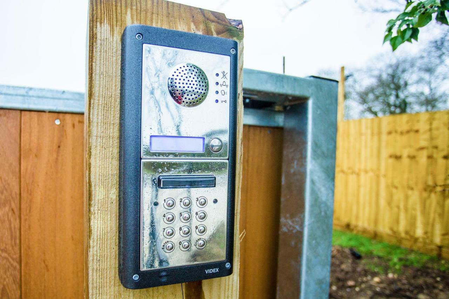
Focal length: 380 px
the metal keypad at (182, 215) how wide
Answer: About 8.7 cm
the stainless steel faceplate at (180, 115) how wide
Answer: About 9.1 cm
the black plastic intercom housing at (134, 156) how wide
Answer: About 11.2 cm
the intercom unit at (176, 156) how wide
Answer: About 11.4 cm
Work out how far the black plastic intercom housing at (134, 156) is from the camera's viewpoint.
Answer: About 37.1 cm
Roughly how far is the black plastic intercom housing at (134, 156) from the metal keypad at (182, 215) in the actual scene?
Answer: About 7.7 cm
